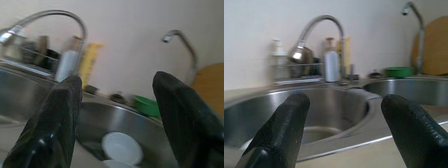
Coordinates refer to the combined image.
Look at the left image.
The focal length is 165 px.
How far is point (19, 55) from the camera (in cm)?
61.4
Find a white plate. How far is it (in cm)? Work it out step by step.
Position in the image: (122, 148)
Edge pixels: (102, 141), (143, 155)
Apparent size = √((143 − 102)² + (155 − 141)²) = 43 px
Real size ≈ 15.3 cm
Distance = focal length × real size ÷ apparent size = 165 × 15.3 ÷ 43 = 58.7 cm
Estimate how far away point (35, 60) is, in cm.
60.7
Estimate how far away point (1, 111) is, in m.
0.544
